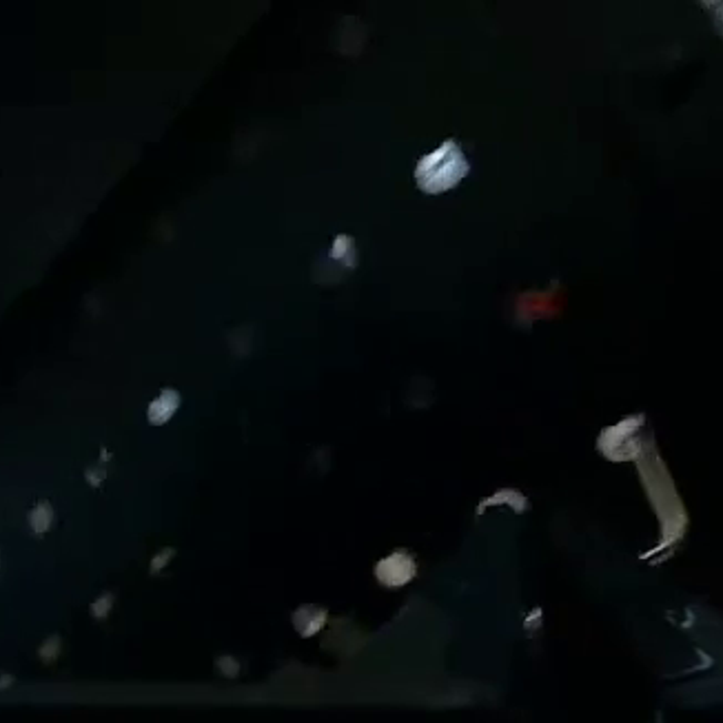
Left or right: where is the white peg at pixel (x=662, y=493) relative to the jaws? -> right
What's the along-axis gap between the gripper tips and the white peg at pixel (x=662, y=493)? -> approx. 2.4 cm
